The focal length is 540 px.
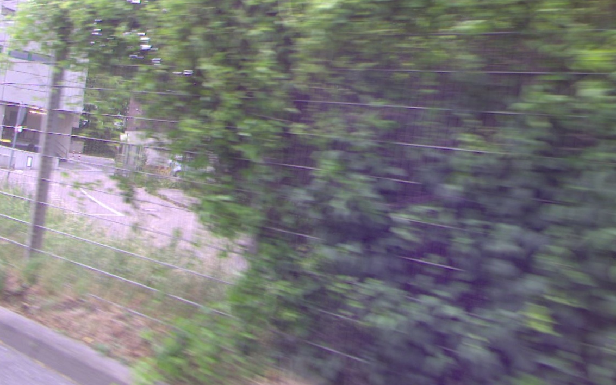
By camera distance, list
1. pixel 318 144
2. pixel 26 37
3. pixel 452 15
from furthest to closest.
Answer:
pixel 26 37 → pixel 318 144 → pixel 452 15

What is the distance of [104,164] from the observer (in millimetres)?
4432

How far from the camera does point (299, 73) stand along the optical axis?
328 cm

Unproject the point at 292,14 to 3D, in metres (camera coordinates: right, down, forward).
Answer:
(-0.09, -1.08, 3.36)

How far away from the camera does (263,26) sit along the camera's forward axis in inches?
129

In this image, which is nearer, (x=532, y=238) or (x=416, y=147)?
(x=532, y=238)

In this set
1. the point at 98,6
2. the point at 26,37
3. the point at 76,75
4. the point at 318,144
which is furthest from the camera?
the point at 26,37

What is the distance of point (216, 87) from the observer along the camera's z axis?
3511 millimetres

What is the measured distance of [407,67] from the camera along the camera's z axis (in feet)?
11.1

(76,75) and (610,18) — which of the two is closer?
(610,18)

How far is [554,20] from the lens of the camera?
2512mm

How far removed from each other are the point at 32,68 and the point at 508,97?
4406 millimetres

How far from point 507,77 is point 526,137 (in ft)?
1.39

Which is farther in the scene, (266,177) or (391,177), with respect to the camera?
(266,177)

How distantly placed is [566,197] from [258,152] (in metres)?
1.83

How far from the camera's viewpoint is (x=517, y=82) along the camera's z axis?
8.79 ft

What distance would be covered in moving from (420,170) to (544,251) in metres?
0.76

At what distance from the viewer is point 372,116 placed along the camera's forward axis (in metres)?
3.00

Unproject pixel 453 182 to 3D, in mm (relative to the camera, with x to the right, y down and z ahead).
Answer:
(716, -45, 2583)

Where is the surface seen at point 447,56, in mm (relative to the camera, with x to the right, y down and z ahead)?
(789, -738, 2946)

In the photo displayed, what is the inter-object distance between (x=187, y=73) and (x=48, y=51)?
1577 mm

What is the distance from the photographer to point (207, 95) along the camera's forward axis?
141 inches

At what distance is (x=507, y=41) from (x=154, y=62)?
8.27 ft
